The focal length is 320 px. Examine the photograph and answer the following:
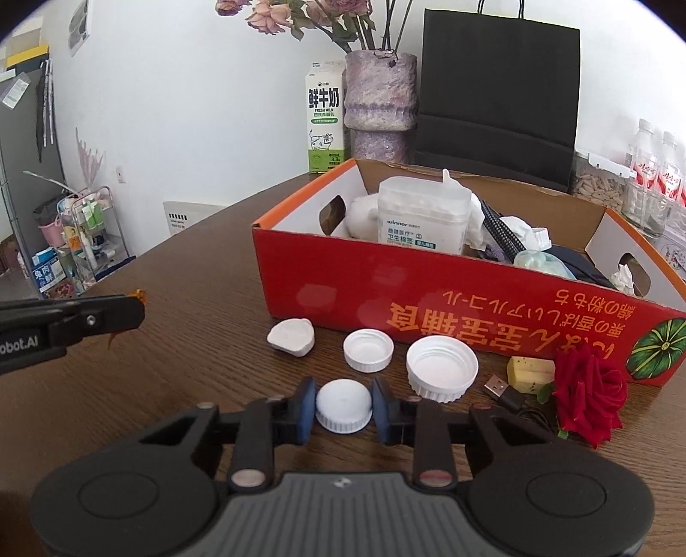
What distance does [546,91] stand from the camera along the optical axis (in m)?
0.311

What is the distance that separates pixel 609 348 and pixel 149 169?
1.397 m

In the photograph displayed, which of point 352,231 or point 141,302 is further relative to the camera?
point 352,231

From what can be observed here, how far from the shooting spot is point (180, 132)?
831mm

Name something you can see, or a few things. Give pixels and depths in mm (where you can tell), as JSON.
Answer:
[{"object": "white caps", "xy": [369, 349], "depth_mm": 191}, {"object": "bag", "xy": [500, 82], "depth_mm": 344}, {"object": "cable", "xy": [510, 396]}, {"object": "red box", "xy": [429, 296], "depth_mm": 174}, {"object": "rose", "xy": [590, 392], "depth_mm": 125}]

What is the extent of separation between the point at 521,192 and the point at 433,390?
0.282 m

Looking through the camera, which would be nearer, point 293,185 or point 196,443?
point 196,443

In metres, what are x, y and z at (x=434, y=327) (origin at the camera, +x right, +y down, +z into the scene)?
(0.054, 0.011, 0.187)

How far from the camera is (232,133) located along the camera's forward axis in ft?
2.459

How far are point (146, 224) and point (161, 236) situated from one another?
12.5 centimetres

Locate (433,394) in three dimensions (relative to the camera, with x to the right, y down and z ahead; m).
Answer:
(0.048, 0.046, 0.165)

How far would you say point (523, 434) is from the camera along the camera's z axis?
7.2 centimetres

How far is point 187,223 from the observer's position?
1054 mm

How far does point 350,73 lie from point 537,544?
1.949 feet

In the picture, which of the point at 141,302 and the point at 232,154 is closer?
the point at 141,302

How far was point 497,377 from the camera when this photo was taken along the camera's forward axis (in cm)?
17.2

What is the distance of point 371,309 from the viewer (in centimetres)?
19.4

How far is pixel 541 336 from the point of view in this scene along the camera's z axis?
0.165 metres
